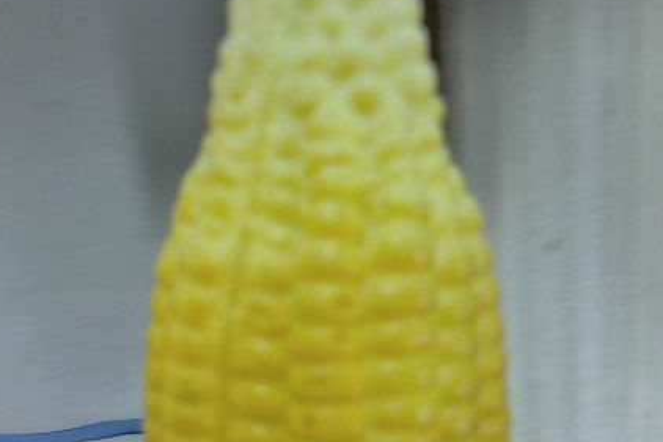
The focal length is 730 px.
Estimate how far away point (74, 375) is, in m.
0.351
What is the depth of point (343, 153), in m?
0.107
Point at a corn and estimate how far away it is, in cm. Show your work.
Position in the image: (329, 425)
Opposite edges: (161, 257), (489, 257)
Size in the image = 489 − 161 = 328 px
Physical size ≈ 5.2 cm
Depth = focal length × physical size ÷ size in the image = 730 × 5.2 ÷ 328 = 11.6 cm
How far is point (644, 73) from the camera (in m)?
0.333
